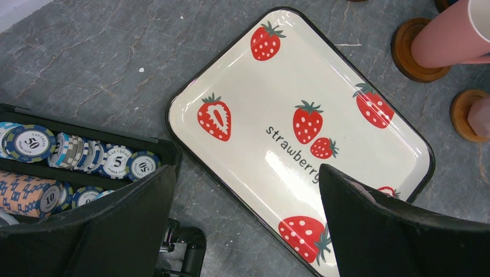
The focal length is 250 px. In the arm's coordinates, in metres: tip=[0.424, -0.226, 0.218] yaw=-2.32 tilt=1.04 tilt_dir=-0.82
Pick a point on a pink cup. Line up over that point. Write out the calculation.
Pink cup: at (451, 42)
Spot straight below the gripper: (230, 175)
Error right in the picture ≈ 0.299 m
Error up in the picture ≈ 0.175 m
Picture right, in the arm's axes = (cos(yaw), sin(yaw)) = (cos(-2.32), sin(-2.32)) = (-0.681, -0.732)
Picture up, in the arm's axes = (-sin(yaw), cos(yaw)) = (0.732, -0.681)
Move = error right × picture right + error up × picture up = 0.299 × (-0.681, -0.732) + 0.175 × (0.732, -0.681) = (-0.076, -0.338) m
New position = tip + move = (0.424, -0.226) + (-0.076, -0.338) = (0.348, -0.564) m
Distance to move = √((-0.076)² + (-0.338)²) = 0.346 m
Already lined up (within 0.02 m)? 0.346 ≥ 0.02, so no
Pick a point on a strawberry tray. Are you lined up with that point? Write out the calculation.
Strawberry tray: at (279, 112)
Spot straight below the gripper: (230, 175)
Error right in the picture ≈ 0.073 m
Error up in the picture ≈ 0.091 m
Picture right, in the arm's axes = (cos(yaw), sin(yaw)) = (cos(-2.32), sin(-2.32)) = (-0.681, -0.732)
Picture up, in the arm's axes = (-sin(yaw), cos(yaw)) = (0.732, -0.681)
Move = error right × picture right + error up × picture up = 0.073 × (-0.681, -0.732) + 0.091 × (0.732, -0.681) = (0.017, -0.115) m
New position = tip + move = (0.424, -0.226) + (0.017, -0.115) = (0.441, -0.341) m
Distance to move = √(0.017² + (-0.115)²) = 0.116 m
Lined up (within 0.02 m)? 0.116 ≥ 0.02, so no
